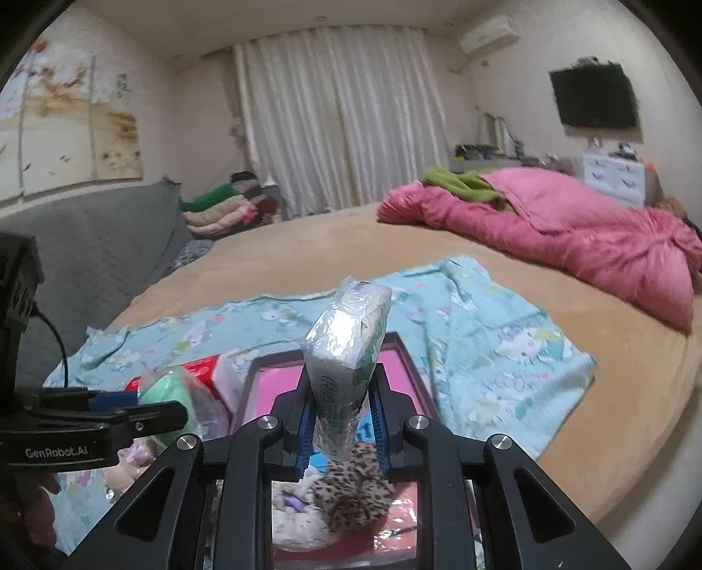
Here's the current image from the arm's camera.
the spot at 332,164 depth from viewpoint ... 2.61 m
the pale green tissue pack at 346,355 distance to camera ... 0.09 m
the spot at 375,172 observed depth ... 2.74 m
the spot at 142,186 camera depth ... 1.34 m
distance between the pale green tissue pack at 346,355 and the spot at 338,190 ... 2.92 m
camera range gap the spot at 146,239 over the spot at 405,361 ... 0.80 m
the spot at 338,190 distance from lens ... 2.75 m
